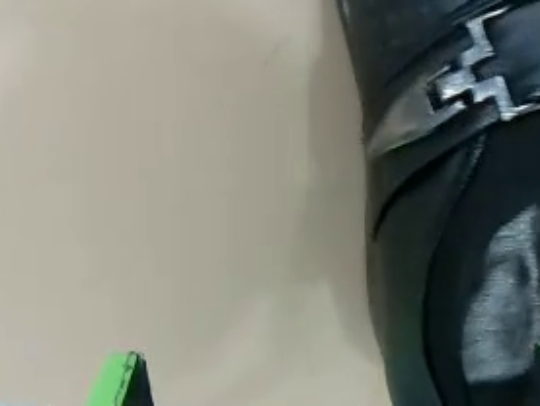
Which is farther from the spot the photo was taken from, the spot at column 71, row 291 or the spot at column 470, row 40?
Answer: The spot at column 71, row 291.
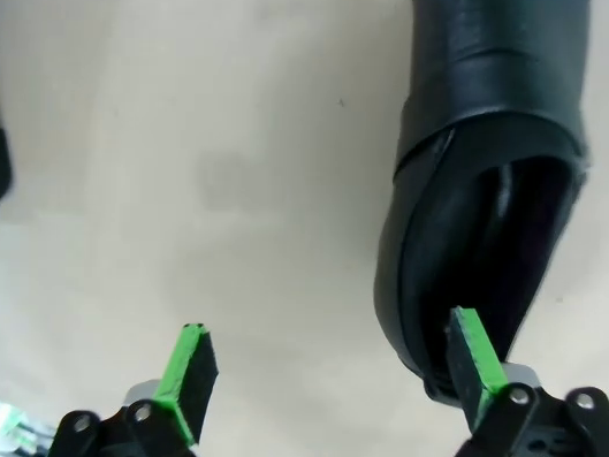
Which is farther from the spot the photo was taken from, the spot at column 337, row 176 or the spot at column 160, row 397?
Answer: The spot at column 337, row 176.
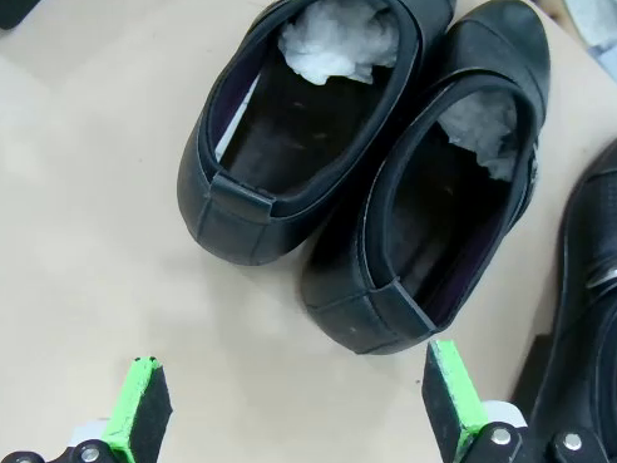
Which is farther from the spot the photo was taken from, the table at column 25, row 196 or the spot at column 615, row 136?
Answer: The spot at column 615, row 136.
